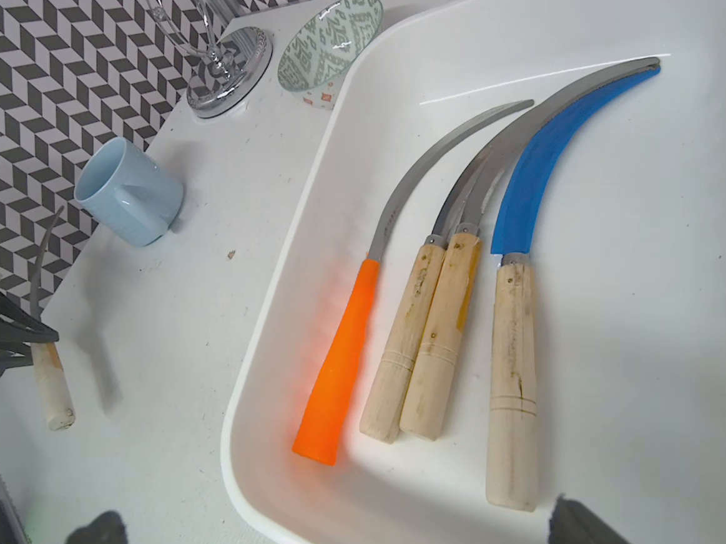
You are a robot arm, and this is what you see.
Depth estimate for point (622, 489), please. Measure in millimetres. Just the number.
212
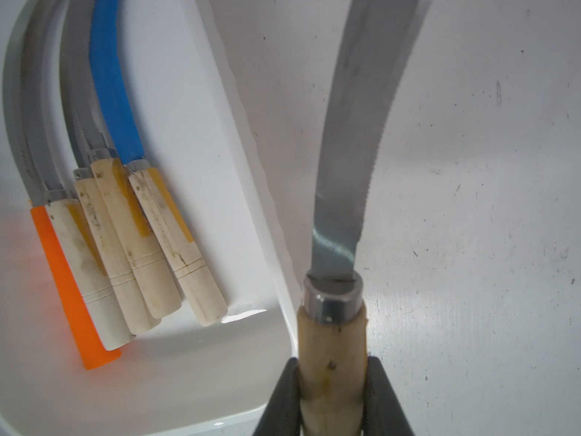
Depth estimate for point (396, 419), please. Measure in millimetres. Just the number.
58
